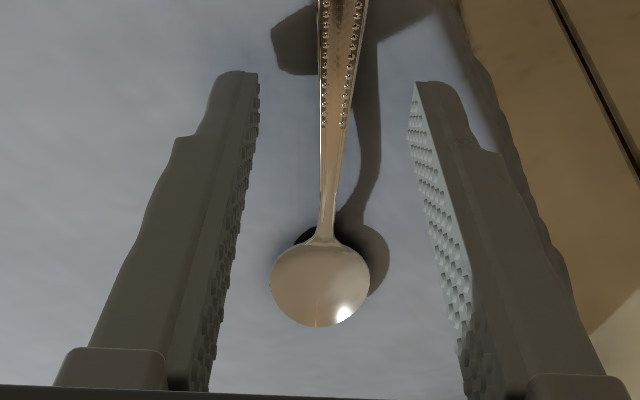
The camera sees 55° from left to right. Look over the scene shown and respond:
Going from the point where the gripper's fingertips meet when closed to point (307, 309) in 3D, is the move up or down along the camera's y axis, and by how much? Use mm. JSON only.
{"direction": "down", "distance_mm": 72}

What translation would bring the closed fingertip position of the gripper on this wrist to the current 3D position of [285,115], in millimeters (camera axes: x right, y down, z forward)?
(-15, 0, 22)

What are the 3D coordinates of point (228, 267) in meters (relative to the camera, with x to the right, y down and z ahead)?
(-0.017, 0.012, 0.110)

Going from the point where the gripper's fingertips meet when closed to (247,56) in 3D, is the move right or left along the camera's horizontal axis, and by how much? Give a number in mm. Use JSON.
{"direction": "left", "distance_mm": 25}

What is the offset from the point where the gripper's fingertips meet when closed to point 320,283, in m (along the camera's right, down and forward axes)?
(-0.004, 0.060, 0.082)

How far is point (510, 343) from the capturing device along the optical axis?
86 millimetres

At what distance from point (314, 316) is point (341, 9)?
14.0 centimetres

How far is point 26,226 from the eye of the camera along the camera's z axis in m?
0.228

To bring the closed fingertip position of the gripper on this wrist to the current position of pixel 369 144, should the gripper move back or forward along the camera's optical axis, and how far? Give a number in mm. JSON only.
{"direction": "forward", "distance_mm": 30}

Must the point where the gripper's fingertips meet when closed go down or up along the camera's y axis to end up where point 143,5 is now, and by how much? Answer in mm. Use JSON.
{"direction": "up", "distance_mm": 26}

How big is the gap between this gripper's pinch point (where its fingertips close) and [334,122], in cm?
1.1

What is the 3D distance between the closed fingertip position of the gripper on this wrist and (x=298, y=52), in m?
0.019

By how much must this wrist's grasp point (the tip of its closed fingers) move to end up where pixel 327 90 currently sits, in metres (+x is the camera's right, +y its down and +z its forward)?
(-0.002, -0.005, 0.005)

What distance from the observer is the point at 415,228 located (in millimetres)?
225

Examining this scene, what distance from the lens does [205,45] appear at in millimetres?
170

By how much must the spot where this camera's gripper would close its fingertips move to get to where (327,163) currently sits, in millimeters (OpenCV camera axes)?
(-2, 15, 18)

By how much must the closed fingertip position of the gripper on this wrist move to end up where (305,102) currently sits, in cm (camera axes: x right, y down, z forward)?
(-0.8, -0.4, 1.8)

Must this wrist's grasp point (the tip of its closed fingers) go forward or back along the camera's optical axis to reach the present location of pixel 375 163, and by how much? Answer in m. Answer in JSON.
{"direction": "forward", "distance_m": 0.036}
